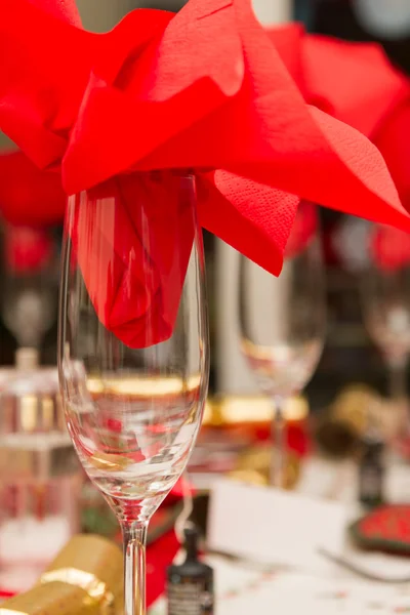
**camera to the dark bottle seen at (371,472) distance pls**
roughly 103.2 centimetres

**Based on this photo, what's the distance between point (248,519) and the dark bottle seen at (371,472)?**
roughly 18.1 centimetres

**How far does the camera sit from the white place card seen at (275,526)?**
roughly 87.7 centimetres

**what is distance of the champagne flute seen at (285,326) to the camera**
roughly 95.5 centimetres

